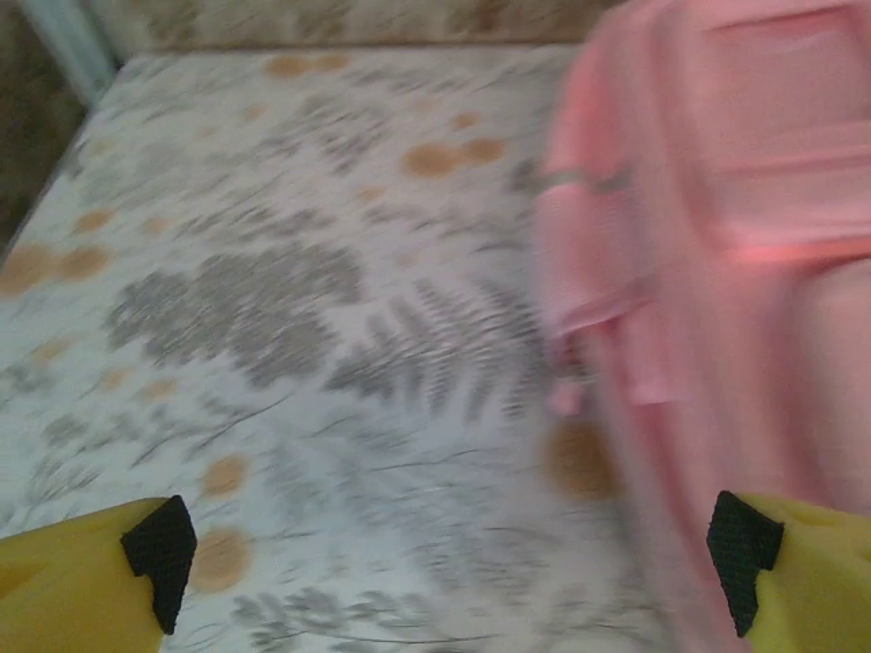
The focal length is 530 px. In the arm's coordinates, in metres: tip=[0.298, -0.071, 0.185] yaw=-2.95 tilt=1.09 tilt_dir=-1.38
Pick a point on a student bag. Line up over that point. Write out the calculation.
Student bag: pixel (734, 245)
Where the gripper would land: (445, 634)
Gap right in the picture ~ 0.111 m
Gap up in the picture ~ 0.118 m
Picture right, in the arm's axes = (cos(yaw), sin(yaw)) = (cos(-2.95), sin(-2.95)) = (-0.982, -0.190)
Picture up, in the arm's axes = (-sin(yaw), cos(yaw)) = (0.190, -0.982)
Move = gap right * picture right + gap up * picture up = 0.111 * (-0.982, -0.190) + 0.118 * (0.190, -0.982) = (-0.087, -0.137) m
Goal = tip + move = (0.298, -0.071) + (-0.087, -0.137) = (0.211, -0.208) m
Distance to move = sqrt((-0.087)**2 + (-0.137)**2) = 0.162 m
Lined up before moving (within 0.02 m)? 0.162 >= 0.02, so no
